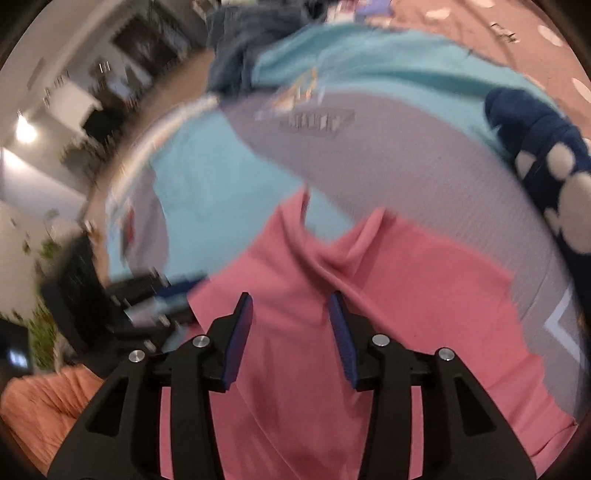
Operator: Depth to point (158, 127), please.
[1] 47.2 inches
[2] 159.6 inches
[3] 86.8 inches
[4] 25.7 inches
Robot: 4
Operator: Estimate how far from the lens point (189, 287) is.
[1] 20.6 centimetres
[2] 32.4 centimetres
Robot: 1
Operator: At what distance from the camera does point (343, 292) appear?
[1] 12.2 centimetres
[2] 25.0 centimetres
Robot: 1
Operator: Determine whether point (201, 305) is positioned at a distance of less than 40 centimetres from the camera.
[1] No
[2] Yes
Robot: 2
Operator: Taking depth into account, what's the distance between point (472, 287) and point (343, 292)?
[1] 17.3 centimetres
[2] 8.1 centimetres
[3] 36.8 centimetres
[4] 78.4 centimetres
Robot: 2
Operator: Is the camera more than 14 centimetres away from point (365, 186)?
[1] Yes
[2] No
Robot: 1
